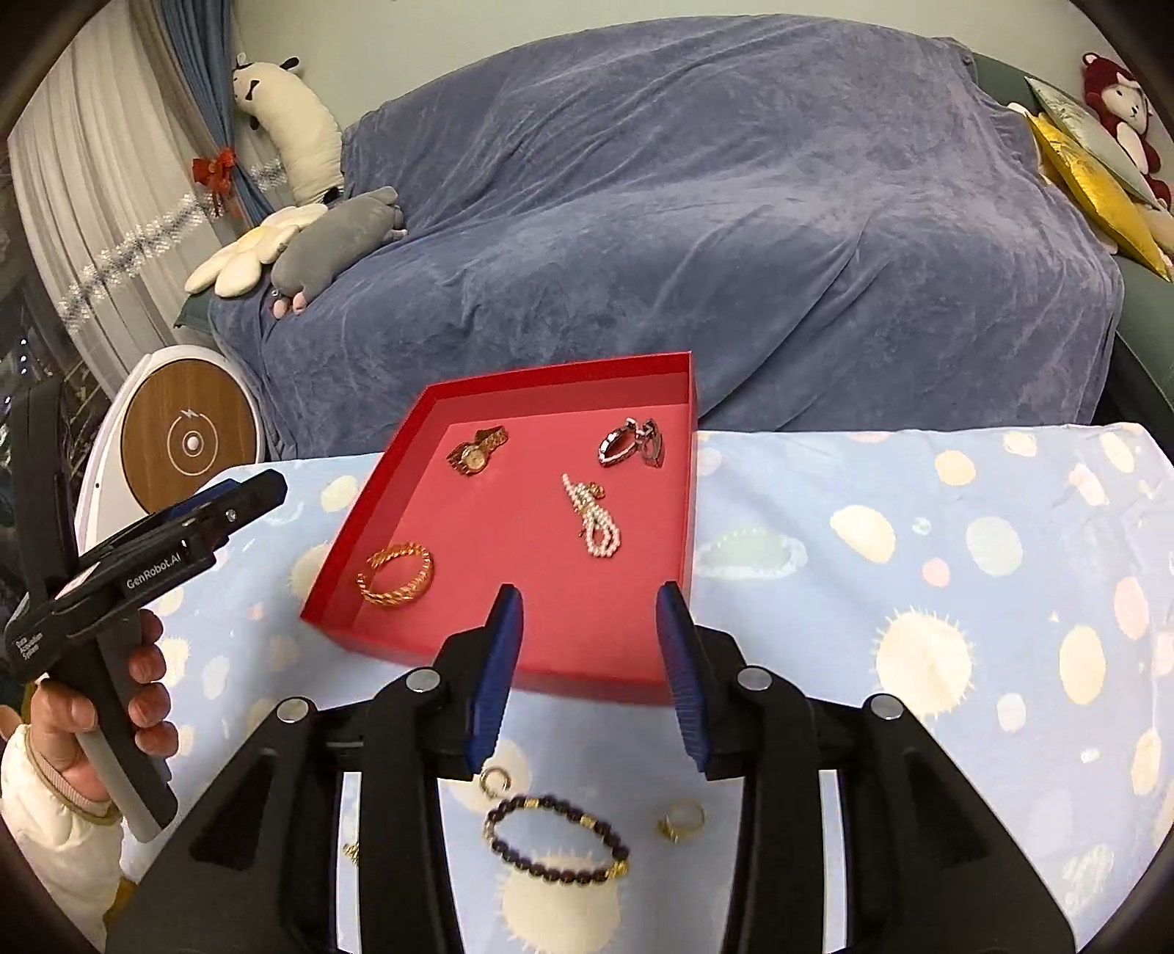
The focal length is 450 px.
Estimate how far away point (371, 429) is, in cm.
102.2
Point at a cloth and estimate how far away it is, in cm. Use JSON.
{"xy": [954, 587], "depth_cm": 20.0}
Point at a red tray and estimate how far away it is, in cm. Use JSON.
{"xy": [557, 672], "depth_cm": 18.9}
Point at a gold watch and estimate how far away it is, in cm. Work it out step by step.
Pixel: (478, 450)
Opposite edges: (454, 469), (505, 431)
Apparent size = √((505 - 454)² + (469 - 431)²) = 64 px
Physical size ≈ 5.4 cm
Distance from the camera = focal length × physical size / apparent size = 450 × 5.4 / 64 = 38.0 cm
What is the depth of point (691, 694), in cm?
7.9
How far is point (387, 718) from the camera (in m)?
0.065
